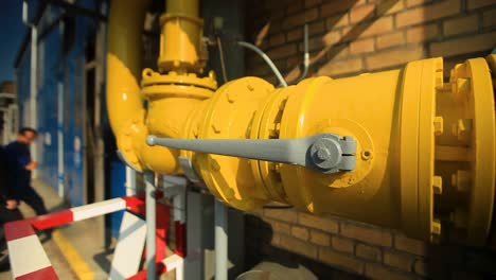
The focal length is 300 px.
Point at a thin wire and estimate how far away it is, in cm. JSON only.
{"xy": [304, 56], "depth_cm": 147.8}
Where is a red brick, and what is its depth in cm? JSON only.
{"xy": [394, 57], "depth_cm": 127.2}
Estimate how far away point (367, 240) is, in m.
1.36
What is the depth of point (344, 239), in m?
1.42
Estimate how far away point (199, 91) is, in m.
1.15
